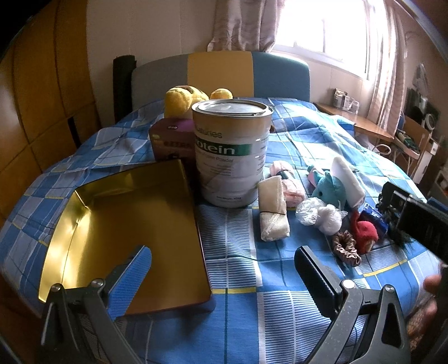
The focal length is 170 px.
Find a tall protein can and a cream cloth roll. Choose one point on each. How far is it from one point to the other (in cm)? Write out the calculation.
Tall protein can: pixel (232, 151), depth ≈ 23.2 cm
Cream cloth roll: pixel (273, 216), depth ≈ 25.5 cm
Difference in the image plane ≈ 11.2 cm
Depth difference = 25.5 - 23.2 = 2.3 cm
Straight-line distance = sqrt(difference in the image plane^2 + depth difference^2) = sqrt(11.2^2 + 2.3^2) = 11.4 cm
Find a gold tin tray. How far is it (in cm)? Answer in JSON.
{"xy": [126, 232], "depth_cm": 26.2}
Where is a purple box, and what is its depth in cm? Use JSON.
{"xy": [171, 140], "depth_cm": 30.5}
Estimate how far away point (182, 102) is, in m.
0.275
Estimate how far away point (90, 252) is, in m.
0.227
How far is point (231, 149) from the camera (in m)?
0.231
